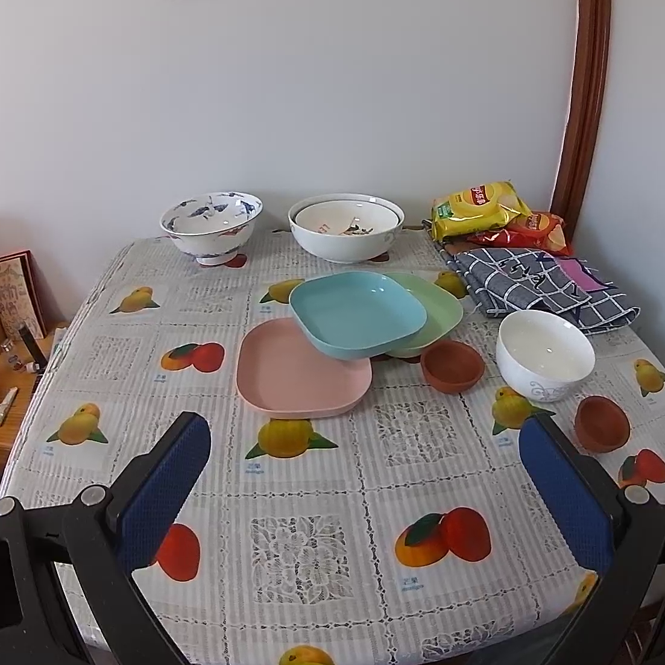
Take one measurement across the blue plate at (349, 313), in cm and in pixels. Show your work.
Actual size ≈ 13.9 cm
Opposite edges: (302, 328), (417, 299)
Apparent size = sqrt((417 - 302)^2 + (328 - 299)^2) = 119 px
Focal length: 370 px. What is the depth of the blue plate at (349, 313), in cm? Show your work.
Depth = focal length * actual size / apparent size = 370 * 13.9 / 119 = 43.2 cm
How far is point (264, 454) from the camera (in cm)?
32.4
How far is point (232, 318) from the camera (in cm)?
47.9
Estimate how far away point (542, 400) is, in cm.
36.8
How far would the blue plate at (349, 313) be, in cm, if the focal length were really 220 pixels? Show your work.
Depth = focal length * actual size / apparent size = 220 * 13.9 / 119 = 25.7 cm
